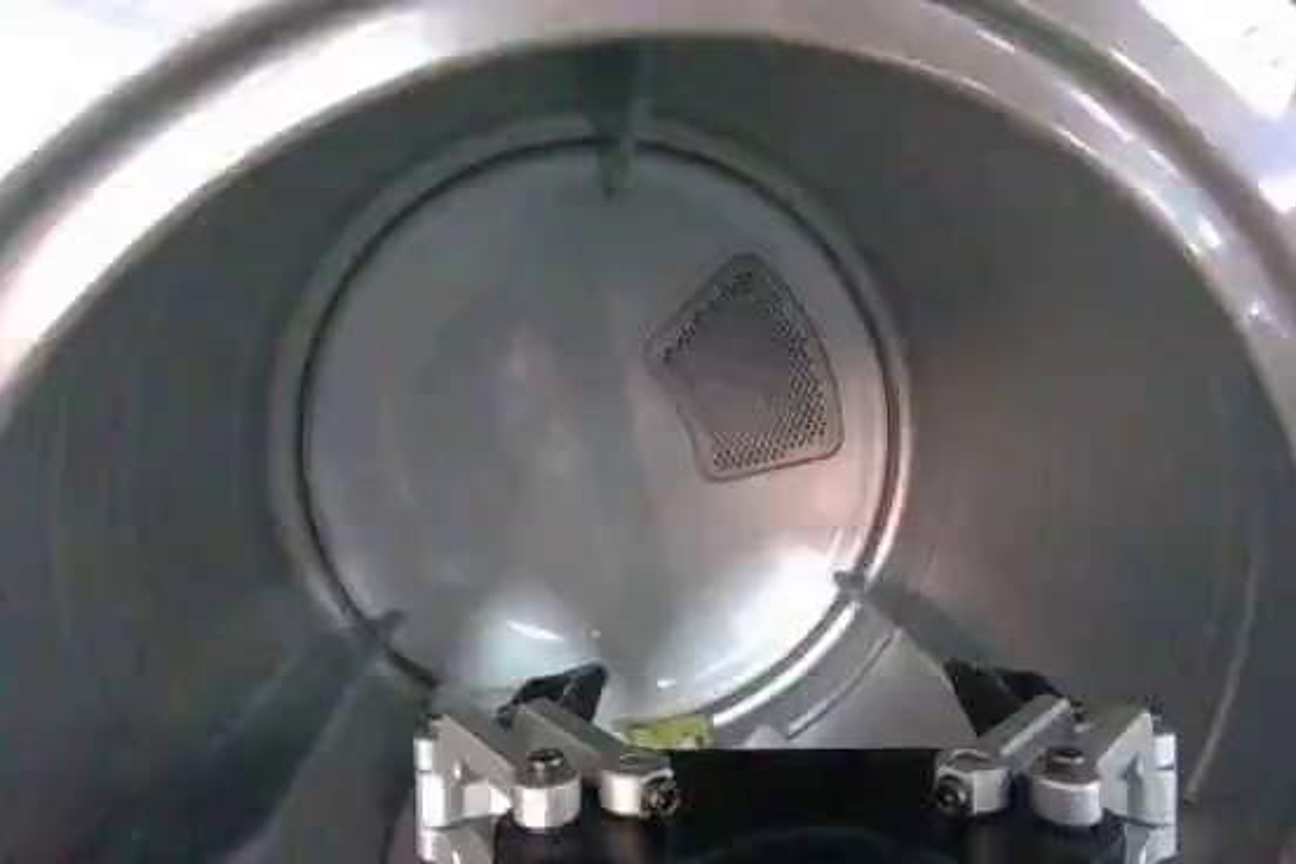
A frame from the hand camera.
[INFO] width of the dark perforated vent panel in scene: 15.2 centimeters.
